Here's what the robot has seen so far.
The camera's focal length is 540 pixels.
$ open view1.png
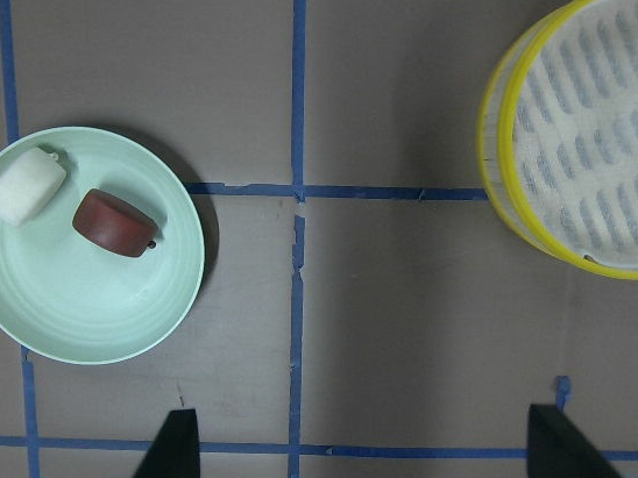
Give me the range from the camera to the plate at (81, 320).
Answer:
roughly 0.479 meters
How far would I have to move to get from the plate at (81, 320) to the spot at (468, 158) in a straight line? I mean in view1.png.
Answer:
roughly 0.367 meters
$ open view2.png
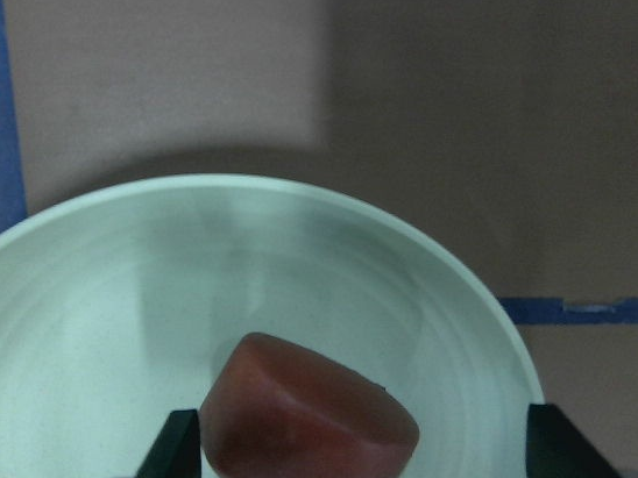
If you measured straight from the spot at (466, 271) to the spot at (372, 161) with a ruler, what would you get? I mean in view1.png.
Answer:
roughly 0.127 meters
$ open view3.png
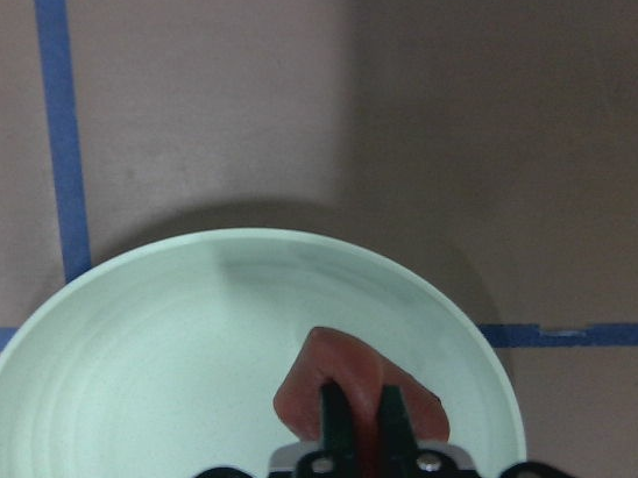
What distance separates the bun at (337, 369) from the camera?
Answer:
roughly 0.149 meters
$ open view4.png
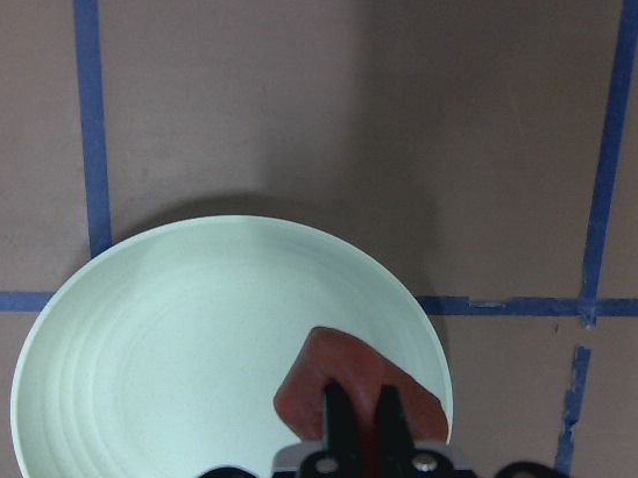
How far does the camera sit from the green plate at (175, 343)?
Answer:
roughly 0.259 meters
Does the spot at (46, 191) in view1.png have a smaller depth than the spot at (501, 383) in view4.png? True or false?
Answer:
false
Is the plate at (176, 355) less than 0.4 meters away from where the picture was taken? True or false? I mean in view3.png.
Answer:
true
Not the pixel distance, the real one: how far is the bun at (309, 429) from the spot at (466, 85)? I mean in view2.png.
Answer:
roughly 0.108 meters
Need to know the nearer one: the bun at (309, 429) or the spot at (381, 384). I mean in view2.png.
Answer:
the bun at (309, 429)
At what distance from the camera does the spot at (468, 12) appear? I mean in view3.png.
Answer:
roughly 0.184 meters
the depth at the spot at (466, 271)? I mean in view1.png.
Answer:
roughly 0.475 meters
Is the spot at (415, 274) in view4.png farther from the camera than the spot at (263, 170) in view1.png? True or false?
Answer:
false
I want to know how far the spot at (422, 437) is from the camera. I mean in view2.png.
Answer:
roughly 0.186 meters
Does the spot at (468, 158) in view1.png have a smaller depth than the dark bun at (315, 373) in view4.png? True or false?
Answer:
false
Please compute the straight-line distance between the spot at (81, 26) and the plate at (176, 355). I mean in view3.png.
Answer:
roughly 0.120 meters
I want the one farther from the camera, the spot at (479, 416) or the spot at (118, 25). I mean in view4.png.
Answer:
the spot at (479, 416)
